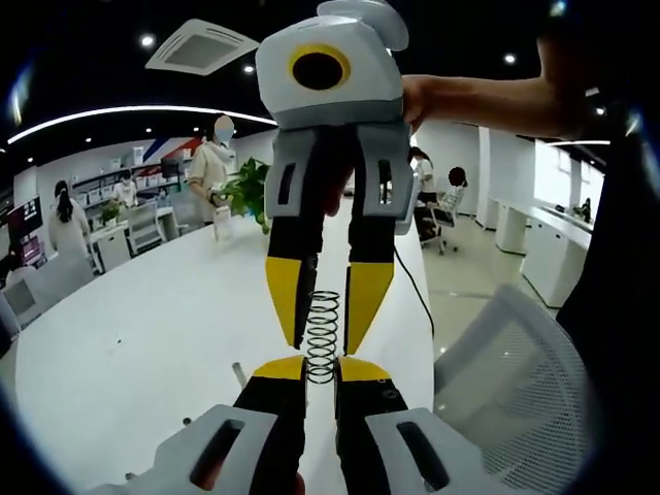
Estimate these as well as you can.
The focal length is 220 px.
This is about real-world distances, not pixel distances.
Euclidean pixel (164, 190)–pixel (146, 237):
2.64 metres.
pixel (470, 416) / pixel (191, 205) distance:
2.83 metres.
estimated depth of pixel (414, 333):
0.35 metres.
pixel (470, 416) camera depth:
0.19 metres.
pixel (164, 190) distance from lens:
3.95 metres.
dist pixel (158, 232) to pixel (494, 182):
5.91 metres.
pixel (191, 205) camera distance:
2.21 metres.
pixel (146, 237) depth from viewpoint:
2.17 metres.
